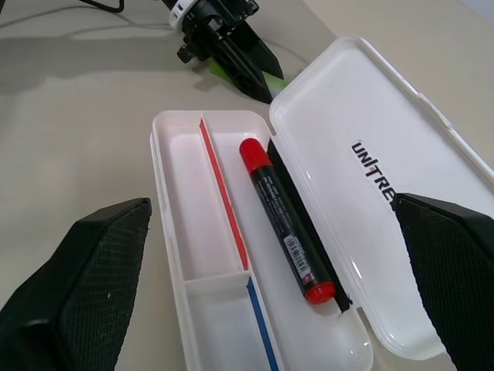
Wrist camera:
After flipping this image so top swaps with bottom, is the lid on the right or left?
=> Right
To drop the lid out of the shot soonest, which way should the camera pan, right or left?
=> Left
